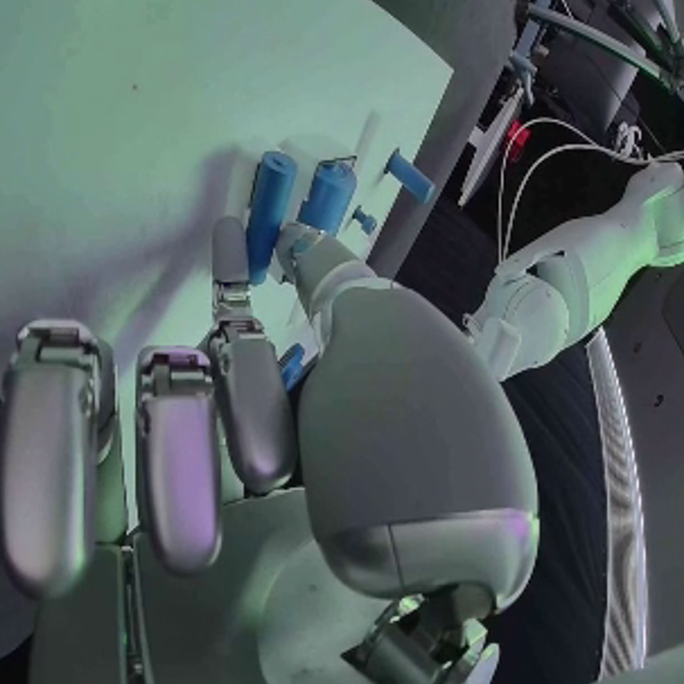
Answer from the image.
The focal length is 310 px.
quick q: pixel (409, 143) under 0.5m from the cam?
yes

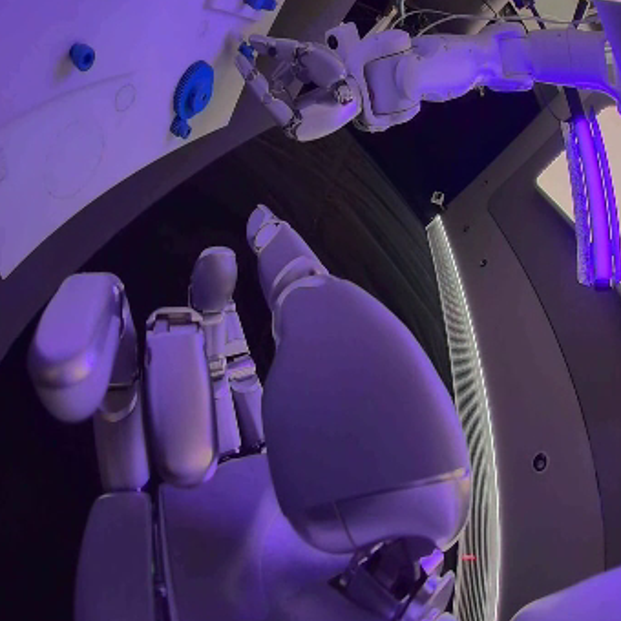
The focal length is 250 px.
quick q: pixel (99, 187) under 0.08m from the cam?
no

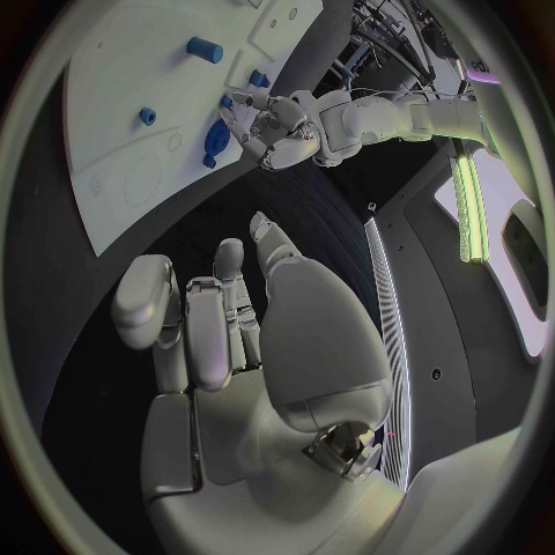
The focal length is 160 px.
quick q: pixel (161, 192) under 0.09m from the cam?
no

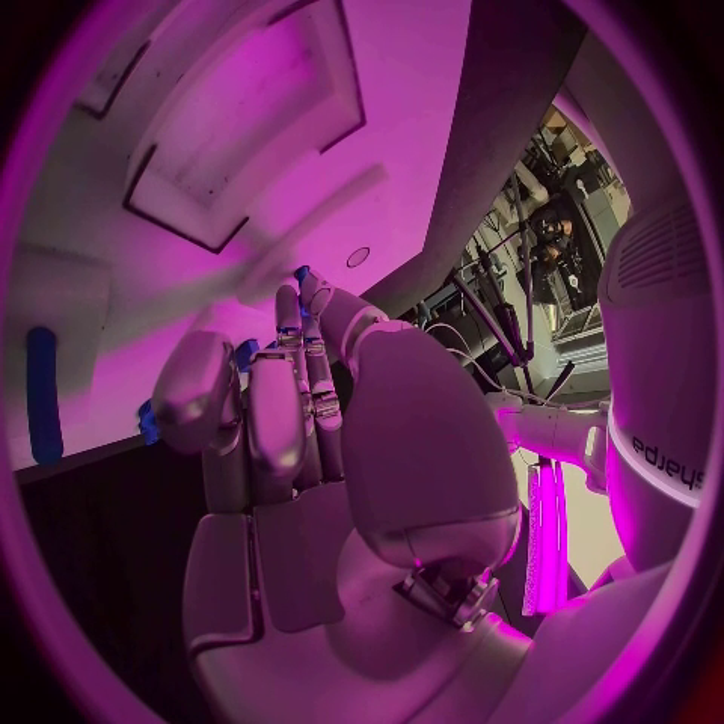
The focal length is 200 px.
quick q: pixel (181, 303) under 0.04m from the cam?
no

